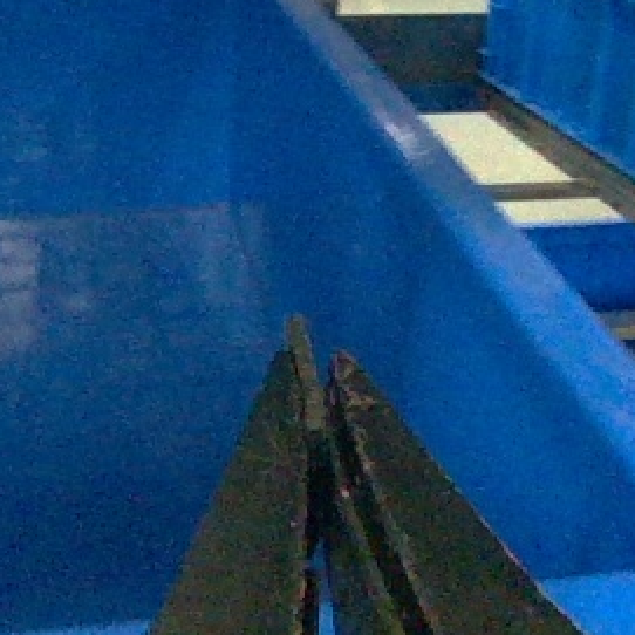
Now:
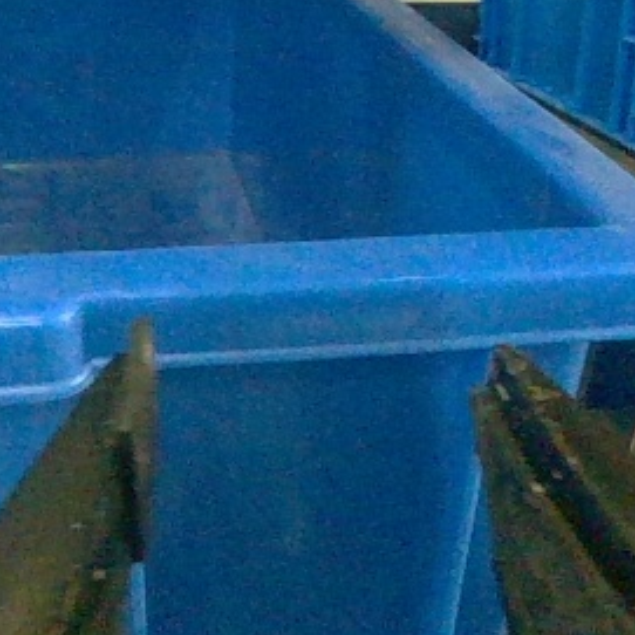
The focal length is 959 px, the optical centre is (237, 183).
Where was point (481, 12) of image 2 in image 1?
[488, 26]
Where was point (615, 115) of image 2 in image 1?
[632, 151]
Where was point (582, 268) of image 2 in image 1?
out of view
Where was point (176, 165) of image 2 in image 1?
[174, 222]
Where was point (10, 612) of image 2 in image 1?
on the gripper
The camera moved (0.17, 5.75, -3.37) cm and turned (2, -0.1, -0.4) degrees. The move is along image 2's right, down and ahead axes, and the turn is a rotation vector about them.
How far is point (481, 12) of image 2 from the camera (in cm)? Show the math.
Same point in image 1: (488, 26)
Lens distortion: small
Corrected for the turn = (488, 26) rotated by (-2, 0.1, 0.4) degrees = (489, 62)
Parallax in y = 62 - 12 = 50 px
Pixels from centre = 62 - 183 = -121 px
Depth = (focal length × move down - pixels from centre × move ahead) / parallax = (959 × 5.75 - (-121) × (-3.37)) / 50 = (5514.25 - 407.77) / 50 = 5106.48 / 50 = 102.1 cm
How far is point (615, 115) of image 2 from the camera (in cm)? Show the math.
Same point in image 1: (632, 151)
Lens distortion: small
Corrected for the turn = (632, 151) rotated by (-2, 0.1, 0.4) degrees = (634, 187)
Parallax in y = 187 - 115 = 72 px
Pixels from centre = 187 - 183 = 4 px
Depth = (focal length × move down - pixels from centre × move ahead) / parallax = (959 × 5.75 - 4 × (-3.37)) / 72 = (5514.25 - (-13.48)) / 72 = 5527.73 / 72 = 76.8 cm
